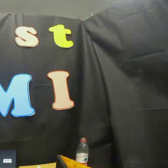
Determine the distance from the surface at (7,90) to the surface at (36,114). Measure in inches. Reply in plain English. Around 10 inches, point to point.
Could you work out the distance between the surface at (70,67) and the surface at (73,85)? Measure in inches. Reply in plain English. Roughly 7 inches.
how far the surface at (27,0) from the surface at (16,94)
Measure in inches. Reply in plain English. My estimate is 67 inches.
